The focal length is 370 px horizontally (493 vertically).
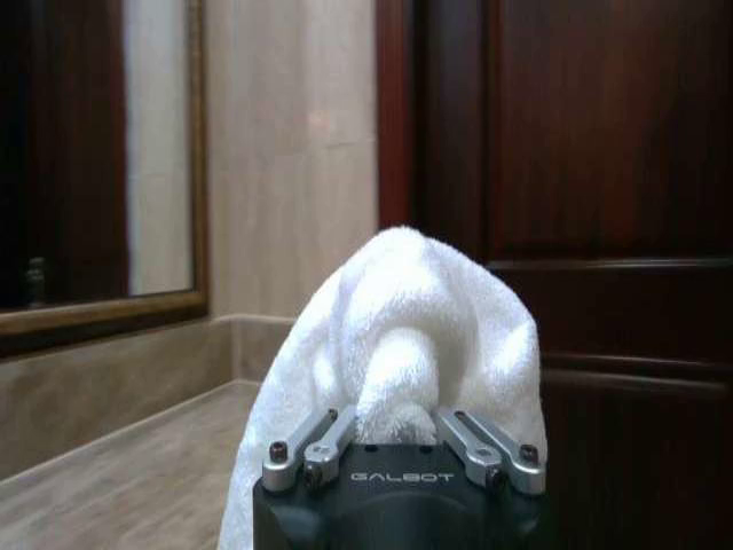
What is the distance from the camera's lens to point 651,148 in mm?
654

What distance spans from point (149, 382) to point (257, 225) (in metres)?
0.342

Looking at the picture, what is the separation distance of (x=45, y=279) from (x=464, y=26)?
144.5 cm

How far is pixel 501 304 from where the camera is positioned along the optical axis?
223 mm

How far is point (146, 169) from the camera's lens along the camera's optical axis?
98.6 centimetres

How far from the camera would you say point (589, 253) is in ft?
2.281

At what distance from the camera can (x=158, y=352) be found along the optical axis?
690 mm

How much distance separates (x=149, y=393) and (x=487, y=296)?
2.179ft

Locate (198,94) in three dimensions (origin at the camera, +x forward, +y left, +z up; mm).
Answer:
(774, 361, 284)

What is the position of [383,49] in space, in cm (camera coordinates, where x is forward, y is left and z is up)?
(73.1, -2.2, 33.4)

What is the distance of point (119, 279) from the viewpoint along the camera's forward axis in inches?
41.78

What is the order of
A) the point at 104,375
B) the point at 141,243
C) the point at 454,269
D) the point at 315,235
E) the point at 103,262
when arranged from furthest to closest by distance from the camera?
1. the point at 103,262
2. the point at 141,243
3. the point at 315,235
4. the point at 104,375
5. the point at 454,269

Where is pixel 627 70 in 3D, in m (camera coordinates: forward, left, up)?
(0.666, -0.457, 0.276)

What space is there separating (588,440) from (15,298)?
1.702m

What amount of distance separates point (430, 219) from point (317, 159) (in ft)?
0.868

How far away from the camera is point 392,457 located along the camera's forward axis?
0.138m

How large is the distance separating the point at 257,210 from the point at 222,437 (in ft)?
1.357

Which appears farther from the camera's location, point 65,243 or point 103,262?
point 65,243

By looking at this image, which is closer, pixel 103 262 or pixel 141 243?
pixel 141 243

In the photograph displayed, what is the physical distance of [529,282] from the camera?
2.414 feet

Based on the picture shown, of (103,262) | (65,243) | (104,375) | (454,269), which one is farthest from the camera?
(65,243)

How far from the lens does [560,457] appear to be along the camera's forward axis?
719 mm

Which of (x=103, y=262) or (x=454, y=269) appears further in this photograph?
(x=103, y=262)
